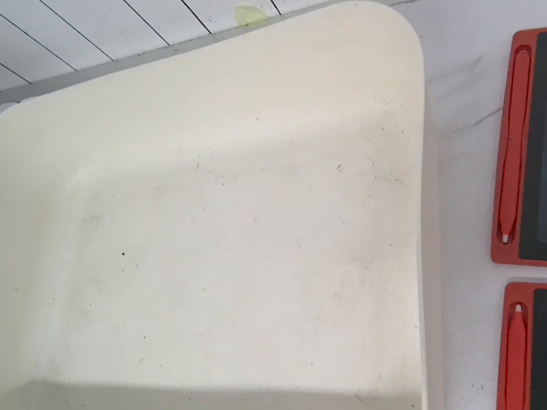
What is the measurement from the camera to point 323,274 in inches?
10.69

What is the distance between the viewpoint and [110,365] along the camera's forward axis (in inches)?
13.50

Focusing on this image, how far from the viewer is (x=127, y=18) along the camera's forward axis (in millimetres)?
470

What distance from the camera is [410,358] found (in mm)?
226

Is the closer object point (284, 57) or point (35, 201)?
point (284, 57)

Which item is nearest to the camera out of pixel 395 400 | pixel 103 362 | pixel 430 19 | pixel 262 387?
pixel 395 400

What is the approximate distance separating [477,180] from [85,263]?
0.322 meters

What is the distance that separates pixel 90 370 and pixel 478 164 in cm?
31.5

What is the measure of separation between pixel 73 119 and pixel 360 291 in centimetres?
27.3

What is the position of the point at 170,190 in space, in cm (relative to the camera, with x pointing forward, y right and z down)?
(37.6, -7.8, -0.8)

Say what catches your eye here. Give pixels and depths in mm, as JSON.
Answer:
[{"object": "storage box", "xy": [420, 281], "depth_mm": 168}]

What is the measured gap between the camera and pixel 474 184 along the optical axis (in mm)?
246

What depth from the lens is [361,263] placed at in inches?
10.27

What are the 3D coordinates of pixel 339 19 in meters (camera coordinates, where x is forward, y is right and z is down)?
(0.252, 0.039, -0.095)

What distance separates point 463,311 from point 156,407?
0.215 m

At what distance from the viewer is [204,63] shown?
303 millimetres

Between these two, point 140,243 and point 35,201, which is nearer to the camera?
point 140,243

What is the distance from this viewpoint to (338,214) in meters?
0.282
